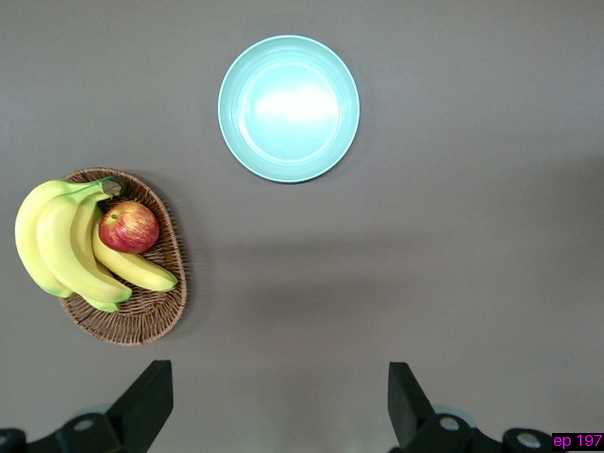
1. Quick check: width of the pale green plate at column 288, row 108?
19.7 cm
